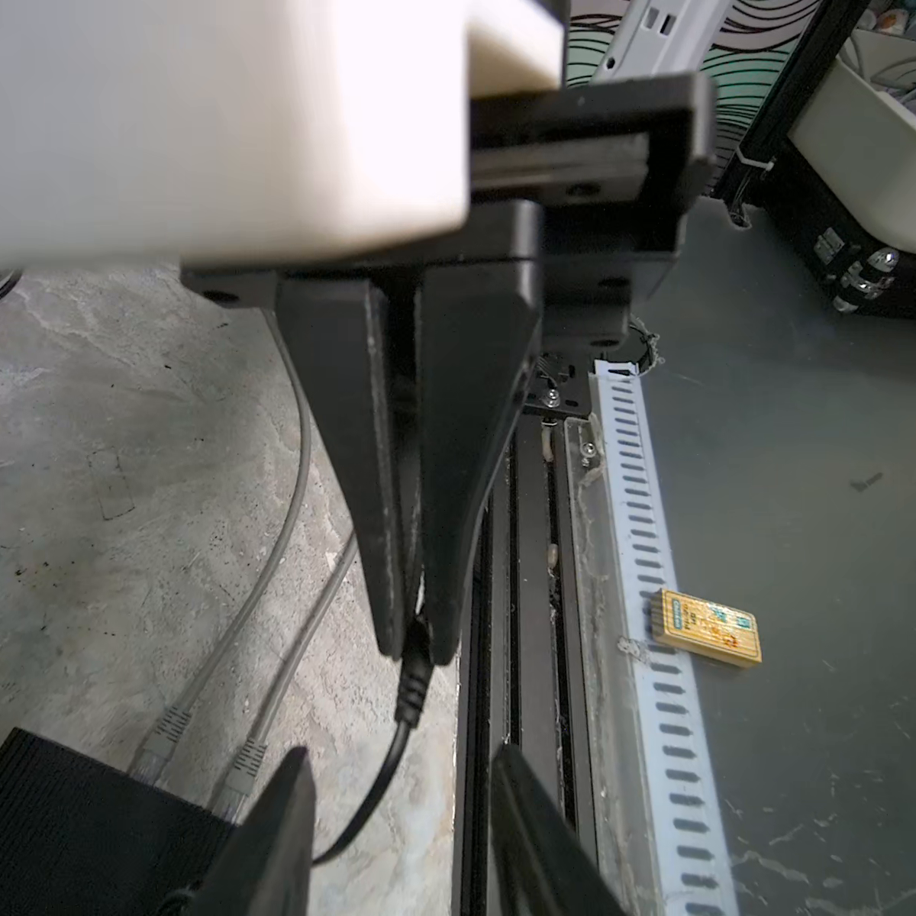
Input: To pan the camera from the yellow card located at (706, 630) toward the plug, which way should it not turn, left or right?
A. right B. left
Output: A.
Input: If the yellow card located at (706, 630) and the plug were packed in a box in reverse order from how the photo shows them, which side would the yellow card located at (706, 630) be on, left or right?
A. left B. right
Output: A.
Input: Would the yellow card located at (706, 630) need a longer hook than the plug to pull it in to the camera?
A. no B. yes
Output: B.
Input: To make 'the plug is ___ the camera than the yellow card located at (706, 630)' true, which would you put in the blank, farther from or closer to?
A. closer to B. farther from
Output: A.
